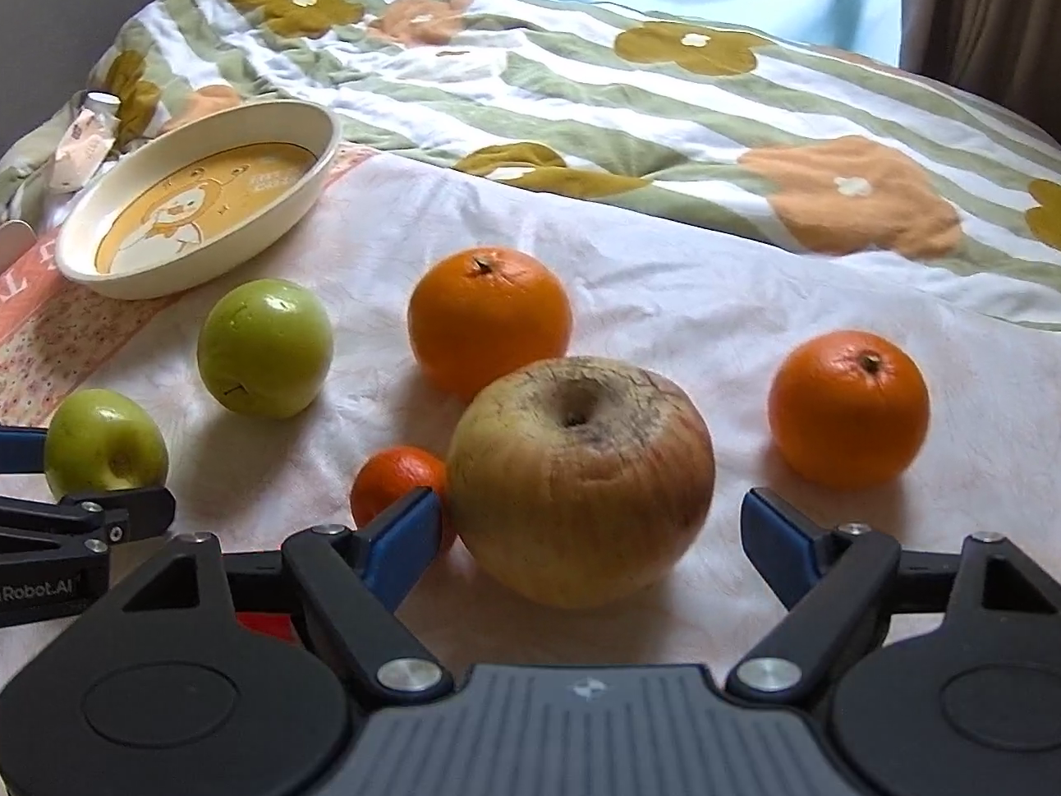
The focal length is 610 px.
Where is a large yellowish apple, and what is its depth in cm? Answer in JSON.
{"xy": [581, 468], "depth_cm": 13.8}
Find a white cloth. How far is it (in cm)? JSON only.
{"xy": [1023, 453], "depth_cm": 19.9}
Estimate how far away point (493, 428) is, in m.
0.150
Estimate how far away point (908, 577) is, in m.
0.082
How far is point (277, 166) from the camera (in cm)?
35.0
